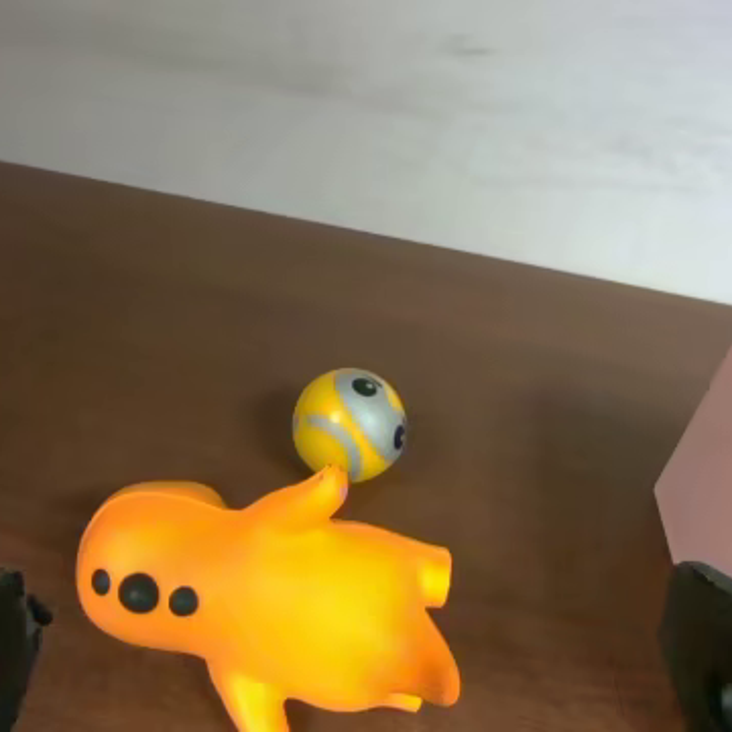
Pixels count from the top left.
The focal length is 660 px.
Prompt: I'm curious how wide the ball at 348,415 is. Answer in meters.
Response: I'd put it at 0.054 m.

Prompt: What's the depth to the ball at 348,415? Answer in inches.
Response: 12.1 in.

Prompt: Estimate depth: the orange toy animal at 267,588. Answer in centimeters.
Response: It's roughly 21.5 cm from the lens.

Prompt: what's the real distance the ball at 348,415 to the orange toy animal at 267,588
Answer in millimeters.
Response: approx 107 mm

